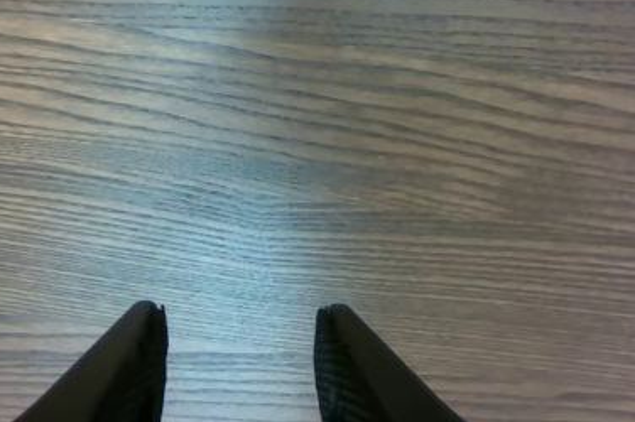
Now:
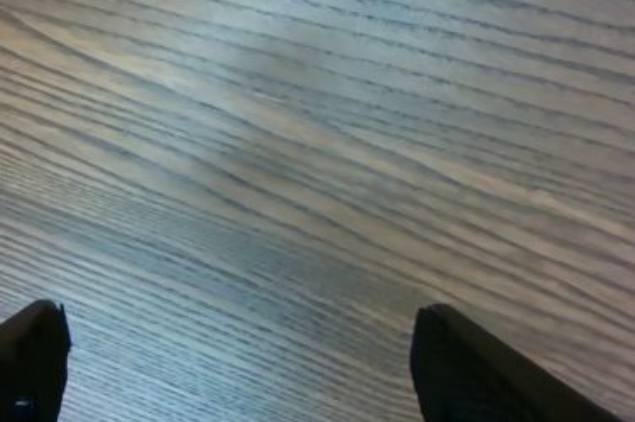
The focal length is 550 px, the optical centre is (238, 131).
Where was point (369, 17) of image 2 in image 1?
out of view
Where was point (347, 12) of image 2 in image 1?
out of view
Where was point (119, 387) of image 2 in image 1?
[49, 284]
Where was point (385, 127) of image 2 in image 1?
[192, 21]
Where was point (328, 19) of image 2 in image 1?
out of view
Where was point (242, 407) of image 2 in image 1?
[149, 279]
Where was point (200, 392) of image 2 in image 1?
[112, 275]
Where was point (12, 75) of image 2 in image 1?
out of view
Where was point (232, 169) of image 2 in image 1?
[74, 90]
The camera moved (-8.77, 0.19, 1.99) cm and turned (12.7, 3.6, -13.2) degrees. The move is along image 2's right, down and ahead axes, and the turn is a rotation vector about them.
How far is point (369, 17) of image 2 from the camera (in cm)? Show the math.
In image 1: out of view, so can't triangulate
Depth by eye ≈ 21.4 cm
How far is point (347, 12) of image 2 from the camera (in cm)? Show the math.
In image 1: out of view, so can't triangulate
Depth by eye ≈ 21.4 cm
